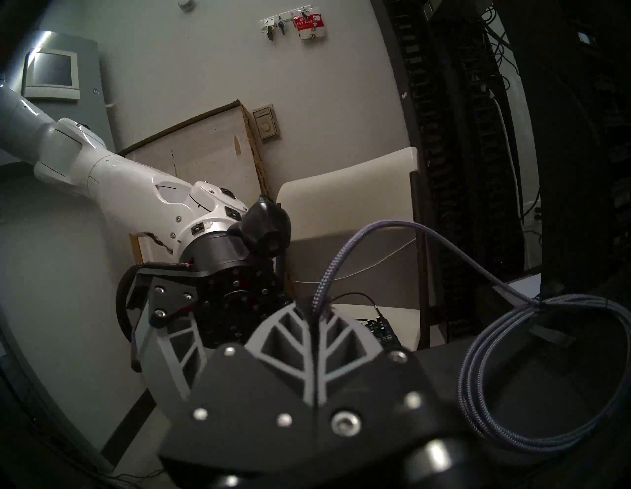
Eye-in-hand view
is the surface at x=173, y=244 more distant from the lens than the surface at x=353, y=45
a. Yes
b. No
b
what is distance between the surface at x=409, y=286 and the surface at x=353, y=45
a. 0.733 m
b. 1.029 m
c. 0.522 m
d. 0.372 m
b
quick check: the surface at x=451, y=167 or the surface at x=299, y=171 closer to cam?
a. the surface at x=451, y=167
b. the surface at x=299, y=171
a
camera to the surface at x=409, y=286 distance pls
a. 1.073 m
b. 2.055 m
a
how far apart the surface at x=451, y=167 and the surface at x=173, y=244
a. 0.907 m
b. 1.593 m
a
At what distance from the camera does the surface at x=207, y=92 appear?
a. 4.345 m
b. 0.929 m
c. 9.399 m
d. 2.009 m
b
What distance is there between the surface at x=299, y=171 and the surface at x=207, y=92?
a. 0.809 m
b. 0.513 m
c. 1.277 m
b
